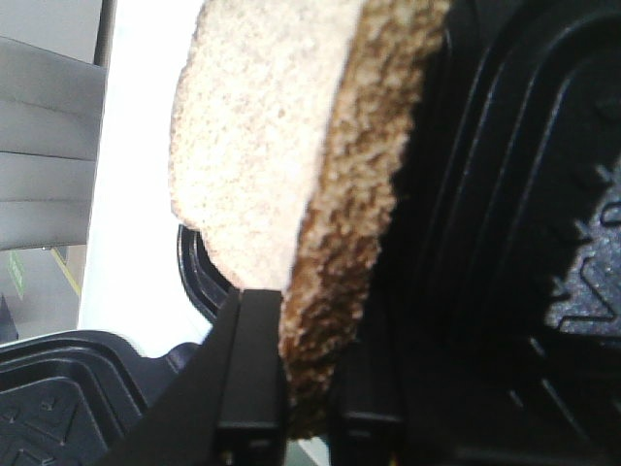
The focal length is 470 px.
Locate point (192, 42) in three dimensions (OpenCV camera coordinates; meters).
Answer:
(-0.044, -0.063, 0.179)

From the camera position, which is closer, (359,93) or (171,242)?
(359,93)

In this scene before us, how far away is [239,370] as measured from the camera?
0.274 ft

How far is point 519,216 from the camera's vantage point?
101 mm

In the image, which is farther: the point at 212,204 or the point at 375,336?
the point at 212,204

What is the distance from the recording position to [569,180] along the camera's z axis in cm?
9.4

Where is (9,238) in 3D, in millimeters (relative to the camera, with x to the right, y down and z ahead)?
(-689, 61, 1094)

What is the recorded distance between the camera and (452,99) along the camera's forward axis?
0.110 m

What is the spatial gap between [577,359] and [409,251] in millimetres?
42

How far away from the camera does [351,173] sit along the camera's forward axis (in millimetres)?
78

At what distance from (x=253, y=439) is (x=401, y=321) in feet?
0.126

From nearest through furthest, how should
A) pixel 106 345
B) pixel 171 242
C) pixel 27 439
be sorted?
pixel 27 439, pixel 106 345, pixel 171 242

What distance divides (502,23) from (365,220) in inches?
2.15

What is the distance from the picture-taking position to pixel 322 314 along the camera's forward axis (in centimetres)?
8.5

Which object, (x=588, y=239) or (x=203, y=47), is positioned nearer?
(x=588, y=239)

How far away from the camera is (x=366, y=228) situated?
0.081 meters

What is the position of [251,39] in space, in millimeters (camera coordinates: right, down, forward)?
(-18, -53, 148)

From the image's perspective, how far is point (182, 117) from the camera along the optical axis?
0.183 meters

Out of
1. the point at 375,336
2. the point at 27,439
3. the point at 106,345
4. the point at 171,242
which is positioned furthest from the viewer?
the point at 171,242

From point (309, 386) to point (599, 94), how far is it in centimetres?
7.7

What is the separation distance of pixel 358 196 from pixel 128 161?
0.382 m

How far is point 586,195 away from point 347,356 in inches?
2.17

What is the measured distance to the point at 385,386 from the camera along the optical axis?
0.267ft
